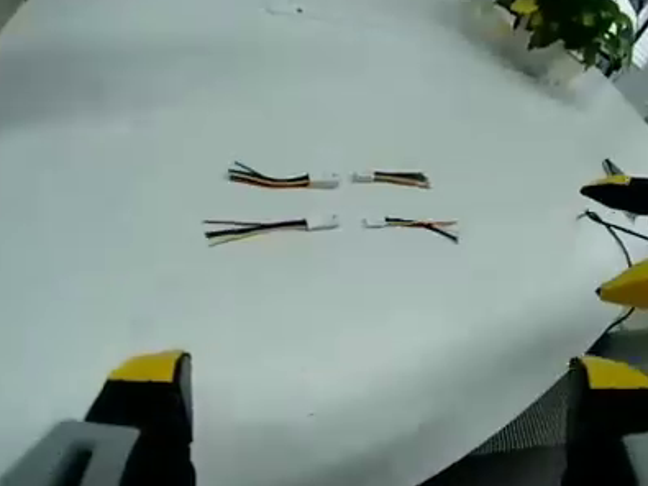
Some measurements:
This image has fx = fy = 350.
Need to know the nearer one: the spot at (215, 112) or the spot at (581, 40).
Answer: The spot at (215, 112).
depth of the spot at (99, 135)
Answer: 247 millimetres.
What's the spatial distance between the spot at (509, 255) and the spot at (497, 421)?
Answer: 168 millimetres.
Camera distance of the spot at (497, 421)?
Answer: 215 millimetres.
